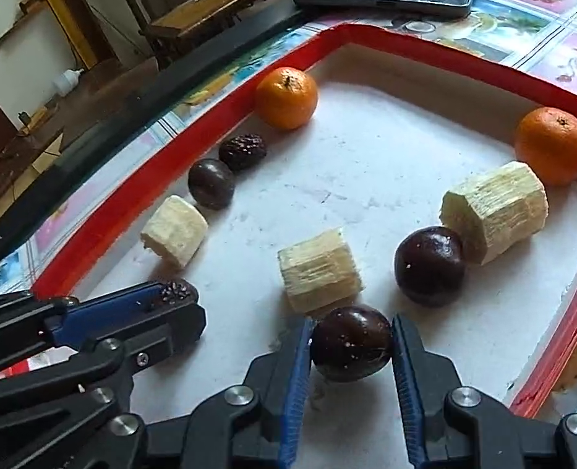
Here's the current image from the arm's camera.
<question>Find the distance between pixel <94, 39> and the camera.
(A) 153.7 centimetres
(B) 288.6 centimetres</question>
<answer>(A) 153.7 centimetres</answer>
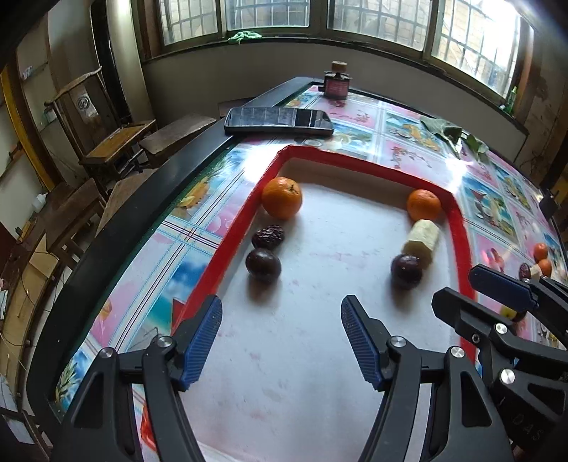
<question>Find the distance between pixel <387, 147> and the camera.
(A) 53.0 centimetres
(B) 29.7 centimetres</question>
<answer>(B) 29.7 centimetres</answer>
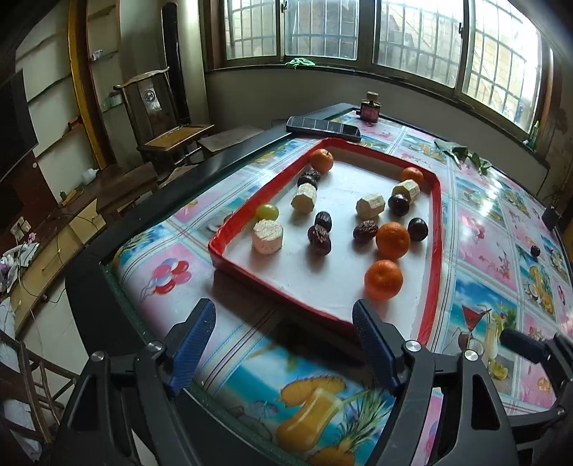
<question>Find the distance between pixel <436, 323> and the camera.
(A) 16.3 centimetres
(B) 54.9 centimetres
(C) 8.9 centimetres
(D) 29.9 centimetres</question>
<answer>(A) 16.3 centimetres</answer>
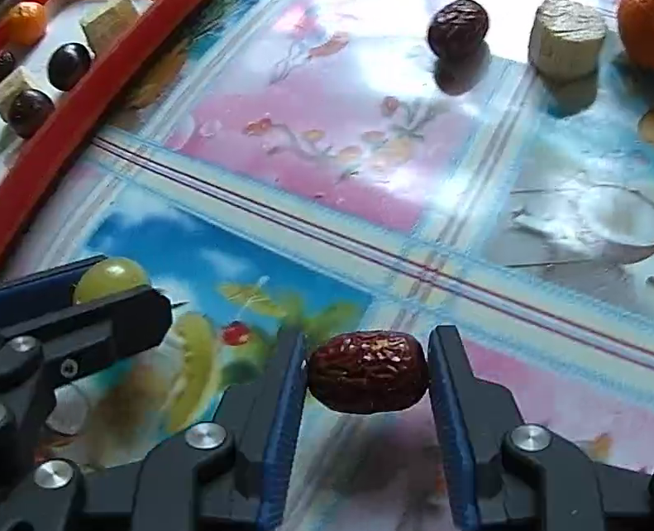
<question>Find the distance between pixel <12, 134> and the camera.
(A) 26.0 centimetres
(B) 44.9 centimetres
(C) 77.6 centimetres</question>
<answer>(A) 26.0 centimetres</answer>
